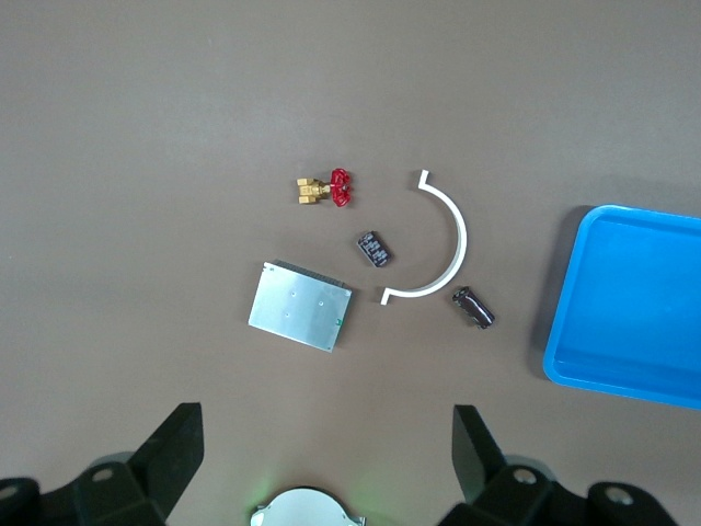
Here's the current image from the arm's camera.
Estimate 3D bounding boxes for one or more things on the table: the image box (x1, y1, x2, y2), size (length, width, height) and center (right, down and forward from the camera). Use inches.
- black capacitor: [452, 287, 495, 329]; [2.5, 1.1, 1.1]; [7.0, 2.5, 24.1] in

